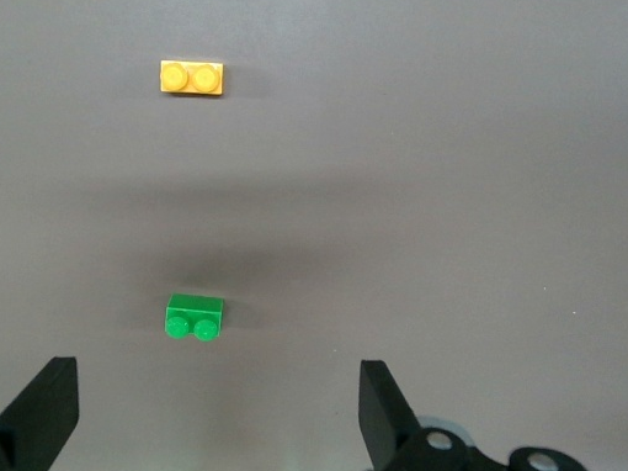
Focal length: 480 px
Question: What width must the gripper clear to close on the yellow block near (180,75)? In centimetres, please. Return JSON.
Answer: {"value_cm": 3.1}

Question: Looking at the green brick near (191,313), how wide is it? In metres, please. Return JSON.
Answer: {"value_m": 0.061}

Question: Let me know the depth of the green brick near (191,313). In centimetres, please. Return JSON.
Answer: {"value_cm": 53.9}

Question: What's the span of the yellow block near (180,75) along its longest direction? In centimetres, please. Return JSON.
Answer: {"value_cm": 6.1}

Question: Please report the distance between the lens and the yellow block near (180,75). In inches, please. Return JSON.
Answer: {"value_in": 18.8}

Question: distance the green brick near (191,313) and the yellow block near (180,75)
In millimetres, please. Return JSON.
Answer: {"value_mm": 261}

